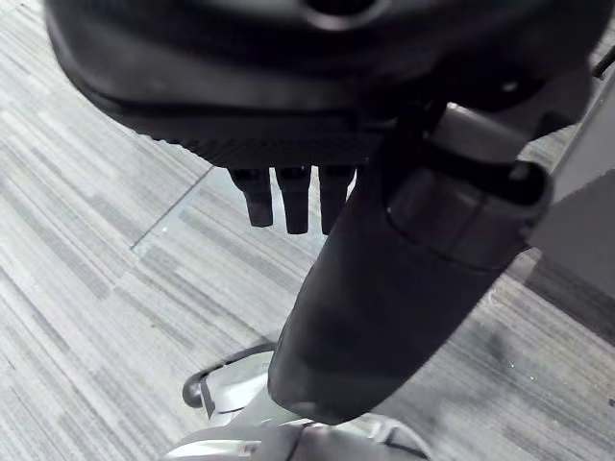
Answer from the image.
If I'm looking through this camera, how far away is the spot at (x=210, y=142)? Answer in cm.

6.5 cm.

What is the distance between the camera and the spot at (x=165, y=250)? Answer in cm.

About 68.1 cm from the camera.

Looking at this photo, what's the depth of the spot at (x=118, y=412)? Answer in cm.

Roughly 59.0 cm.

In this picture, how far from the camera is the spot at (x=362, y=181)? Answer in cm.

It's roughly 6.4 cm from the lens.

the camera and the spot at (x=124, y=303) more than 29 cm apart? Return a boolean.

True

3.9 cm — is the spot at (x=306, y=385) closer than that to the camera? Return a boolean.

False

